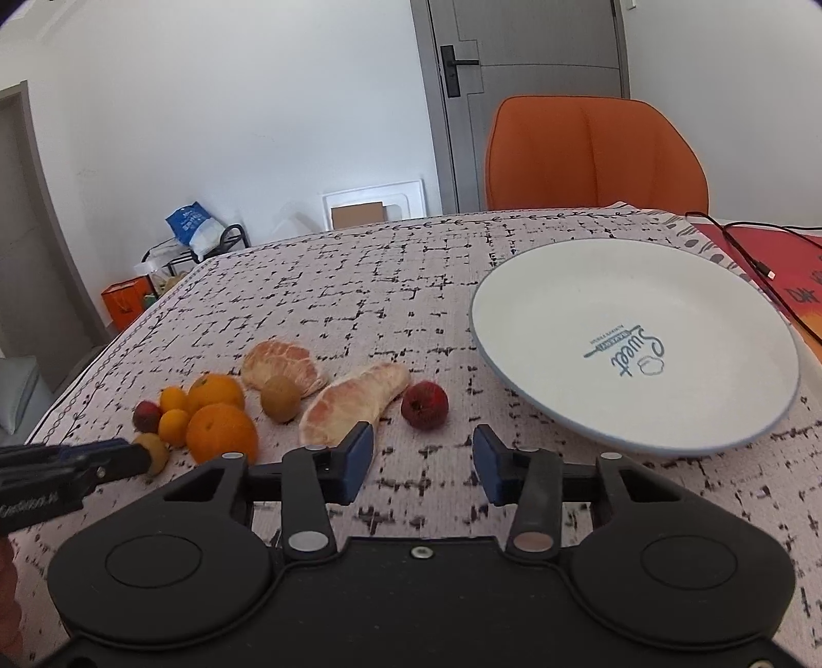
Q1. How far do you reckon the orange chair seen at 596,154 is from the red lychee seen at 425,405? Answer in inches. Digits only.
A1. 27

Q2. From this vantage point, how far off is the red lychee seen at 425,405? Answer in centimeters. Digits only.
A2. 19

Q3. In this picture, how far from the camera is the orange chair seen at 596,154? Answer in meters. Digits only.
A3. 0.63

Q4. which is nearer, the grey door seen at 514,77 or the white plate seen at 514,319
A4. white plate

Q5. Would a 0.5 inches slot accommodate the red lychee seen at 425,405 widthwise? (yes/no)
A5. no

